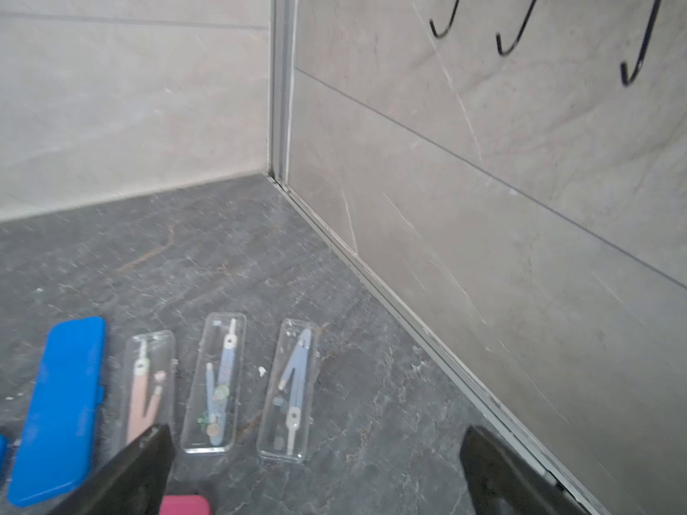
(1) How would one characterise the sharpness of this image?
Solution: Somewhat soft and slightly blurry
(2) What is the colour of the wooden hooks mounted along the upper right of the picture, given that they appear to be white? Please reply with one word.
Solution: Black
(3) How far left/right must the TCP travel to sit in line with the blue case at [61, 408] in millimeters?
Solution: Left: 228 millimeters.
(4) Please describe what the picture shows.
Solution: The picture shows a grey, marble-patterned surface in a corner between pale panelled walls, with a blue case and three clear cases holding drawing compasses laid out on it, and dark hooks above.
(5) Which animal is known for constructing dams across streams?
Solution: The beaver
